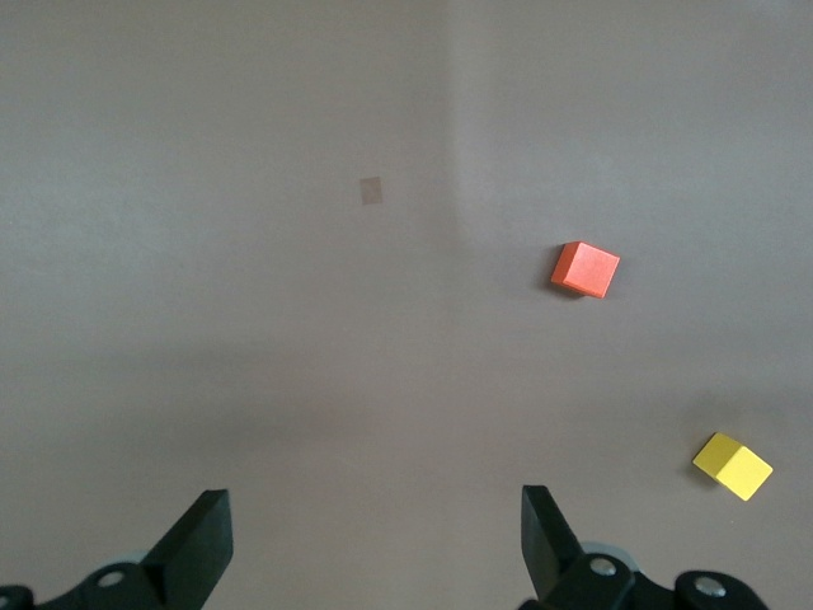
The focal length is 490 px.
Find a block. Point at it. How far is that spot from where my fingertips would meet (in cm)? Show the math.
Where the fingertips would meet: pixel (379, 496), depth ≈ 16.4 cm
Block: pixel (727, 460), depth ≈ 56.8 cm
Forward = object depth - fingertip depth = 56.8 - 16.4 = 40.4 cm
Right of the fingertips ≈ 37.9 cm
Down from the fingertips ≈ 11.2 cm
Distance = √(forward² + right² + down²) = √(40.4² + 37.9² + 11.2²) = 56.5 cm
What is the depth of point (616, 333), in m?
0.588
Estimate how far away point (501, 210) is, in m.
0.569
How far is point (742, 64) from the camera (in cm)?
56.0
